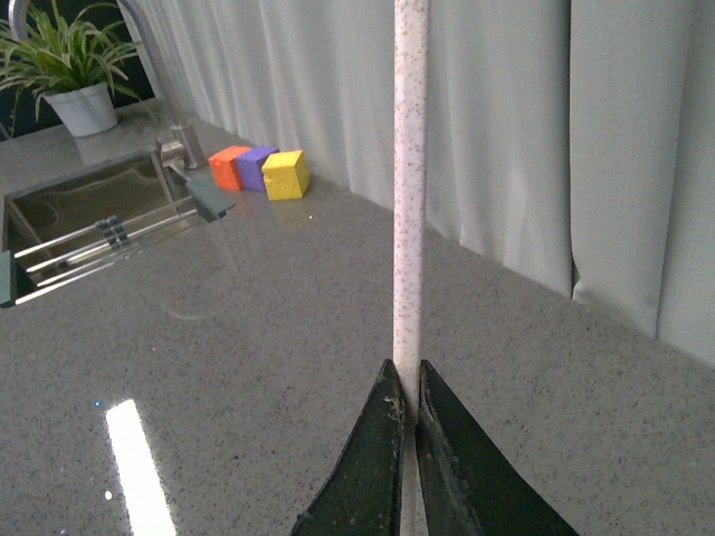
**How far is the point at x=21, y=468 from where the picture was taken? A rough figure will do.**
roughly 16 in

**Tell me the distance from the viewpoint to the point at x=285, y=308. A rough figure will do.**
roughly 21 in

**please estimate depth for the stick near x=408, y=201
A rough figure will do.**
roughly 3 in

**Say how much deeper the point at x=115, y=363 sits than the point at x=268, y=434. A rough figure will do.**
roughly 4 in

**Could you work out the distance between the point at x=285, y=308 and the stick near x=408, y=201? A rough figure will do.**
roughly 18 in

